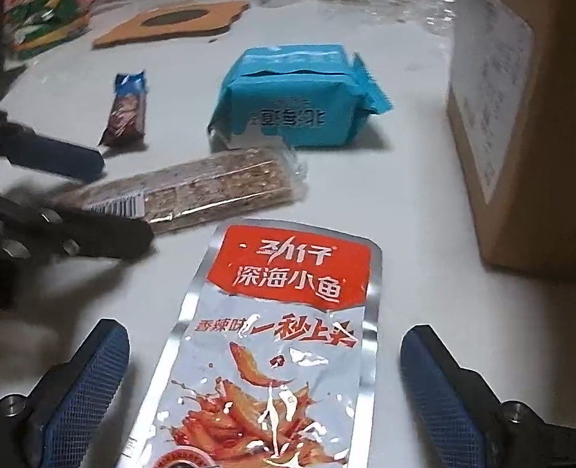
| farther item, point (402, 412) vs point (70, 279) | Point (70, 279) |
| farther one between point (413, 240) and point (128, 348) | Point (413, 240) |
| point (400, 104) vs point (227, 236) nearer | Point (227, 236) |
